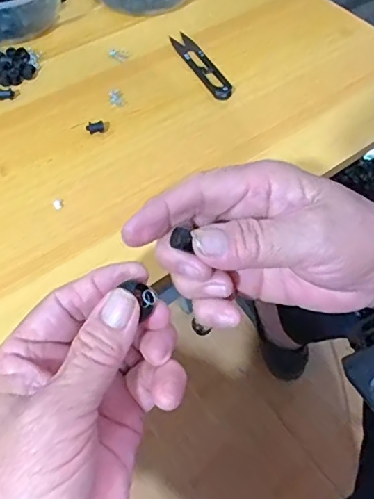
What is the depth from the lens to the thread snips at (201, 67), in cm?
44.5
